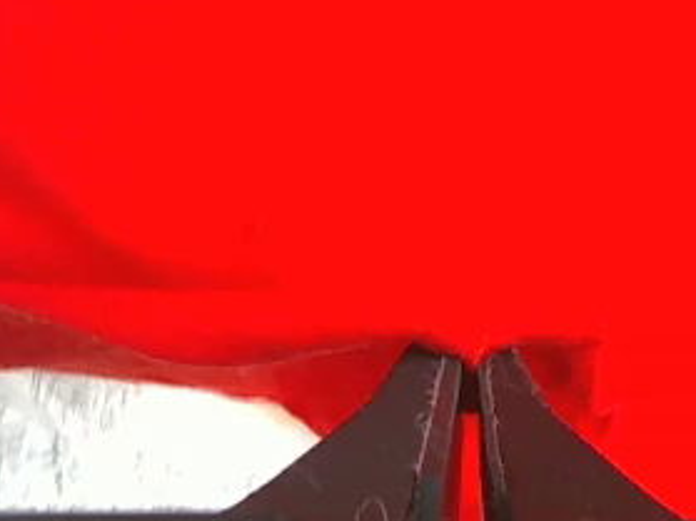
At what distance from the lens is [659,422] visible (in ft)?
1.007

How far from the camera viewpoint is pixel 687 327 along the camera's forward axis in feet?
0.997

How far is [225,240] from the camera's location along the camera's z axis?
24.9cm

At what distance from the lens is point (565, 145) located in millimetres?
280

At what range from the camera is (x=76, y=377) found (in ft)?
0.813

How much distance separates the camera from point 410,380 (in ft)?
0.391

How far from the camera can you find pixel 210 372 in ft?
0.821

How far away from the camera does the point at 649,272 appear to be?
0.297 m

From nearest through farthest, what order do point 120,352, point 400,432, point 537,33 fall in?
point 400,432 < point 120,352 < point 537,33

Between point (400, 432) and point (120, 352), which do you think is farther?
point (120, 352)

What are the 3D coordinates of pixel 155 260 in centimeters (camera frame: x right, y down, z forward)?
(-4.6, 0.0, 24.4)

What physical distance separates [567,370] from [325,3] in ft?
0.417

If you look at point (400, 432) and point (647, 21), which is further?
point (647, 21)

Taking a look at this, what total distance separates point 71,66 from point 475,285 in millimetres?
120

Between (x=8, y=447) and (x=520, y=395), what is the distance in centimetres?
17.0

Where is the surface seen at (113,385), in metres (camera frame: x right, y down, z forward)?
(-0.057, 0.031, 0.250)

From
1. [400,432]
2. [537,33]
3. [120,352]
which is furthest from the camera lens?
[537,33]

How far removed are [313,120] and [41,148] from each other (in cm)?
6.5

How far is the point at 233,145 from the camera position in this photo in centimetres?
24.8

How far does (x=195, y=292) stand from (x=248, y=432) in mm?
42

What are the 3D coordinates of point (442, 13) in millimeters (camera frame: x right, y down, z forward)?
(26, -66, 261)

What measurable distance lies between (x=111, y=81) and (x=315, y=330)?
78 mm
